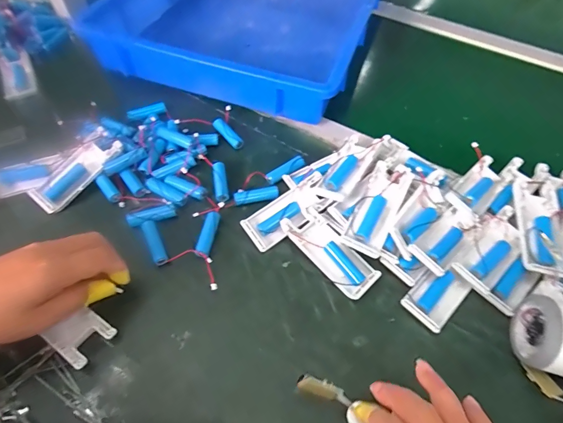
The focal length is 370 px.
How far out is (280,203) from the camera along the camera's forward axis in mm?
397

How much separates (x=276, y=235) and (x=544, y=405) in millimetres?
267

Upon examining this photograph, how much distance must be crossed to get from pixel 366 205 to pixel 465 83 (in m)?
0.521

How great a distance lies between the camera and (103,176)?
1.349 ft

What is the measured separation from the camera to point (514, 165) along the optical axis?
0.436 meters

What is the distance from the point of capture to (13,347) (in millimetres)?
323

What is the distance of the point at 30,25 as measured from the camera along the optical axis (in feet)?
1.880

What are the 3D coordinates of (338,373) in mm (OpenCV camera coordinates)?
(49, 140, 325)

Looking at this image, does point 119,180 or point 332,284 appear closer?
point 332,284

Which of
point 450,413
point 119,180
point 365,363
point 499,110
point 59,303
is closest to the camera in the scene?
point 450,413

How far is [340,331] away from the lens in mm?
344

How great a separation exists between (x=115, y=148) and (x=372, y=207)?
0.291m

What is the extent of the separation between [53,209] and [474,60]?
2.458 feet

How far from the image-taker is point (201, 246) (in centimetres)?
37.2

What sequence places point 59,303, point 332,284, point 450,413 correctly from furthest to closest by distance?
point 332,284 → point 59,303 → point 450,413

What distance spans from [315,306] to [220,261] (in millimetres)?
102

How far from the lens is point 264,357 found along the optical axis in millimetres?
327

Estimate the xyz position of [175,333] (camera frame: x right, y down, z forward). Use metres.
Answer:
(-0.096, 0.109, 0.336)

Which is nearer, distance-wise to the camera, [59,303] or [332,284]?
[59,303]

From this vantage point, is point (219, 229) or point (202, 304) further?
point (219, 229)

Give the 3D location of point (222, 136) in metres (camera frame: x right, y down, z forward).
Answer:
(-0.075, -0.096, 0.459)

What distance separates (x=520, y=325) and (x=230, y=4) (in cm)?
62.7

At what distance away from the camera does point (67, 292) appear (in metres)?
0.295
